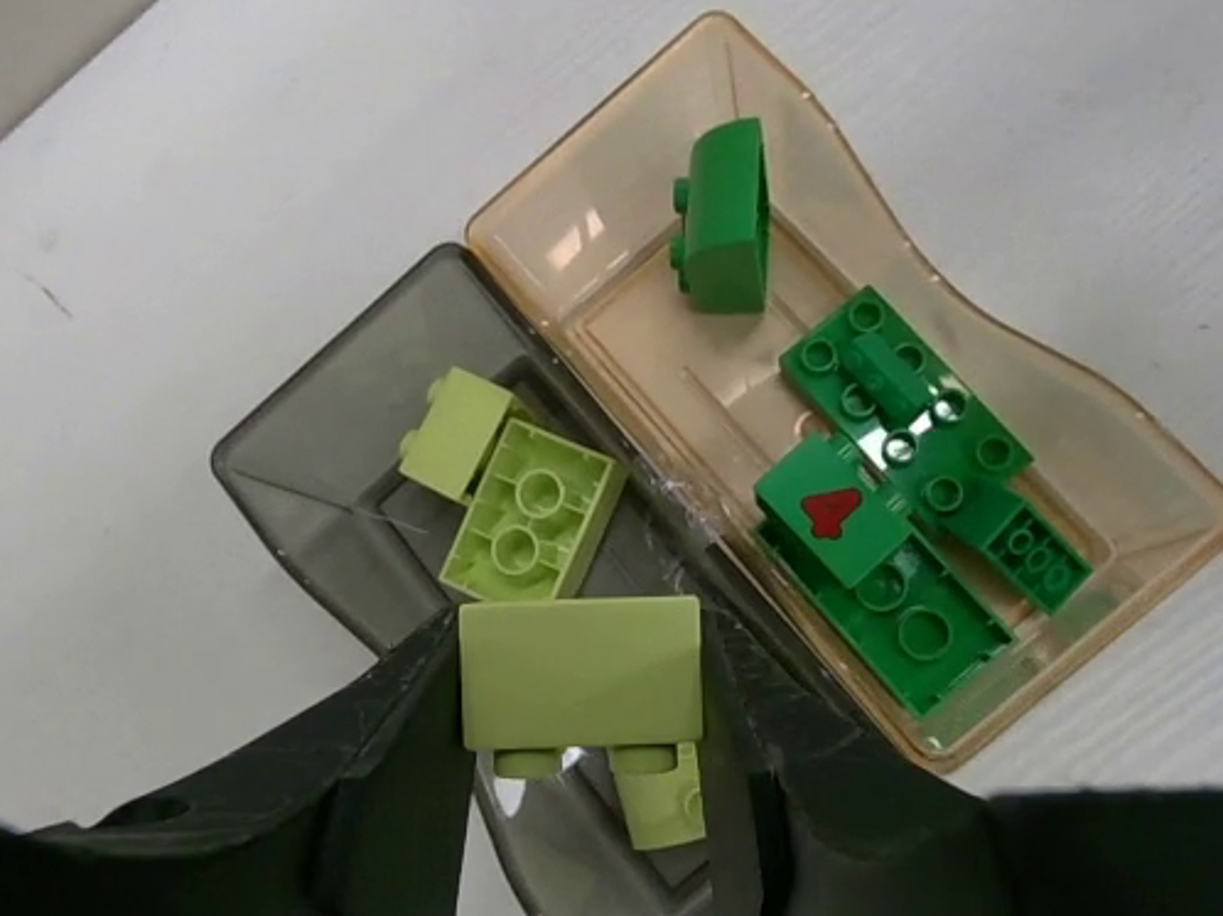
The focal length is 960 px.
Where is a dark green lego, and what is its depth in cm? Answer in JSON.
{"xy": [720, 202], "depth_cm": 23.0}
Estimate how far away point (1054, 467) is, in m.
0.237
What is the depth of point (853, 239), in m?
0.245
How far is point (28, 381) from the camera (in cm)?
32.0
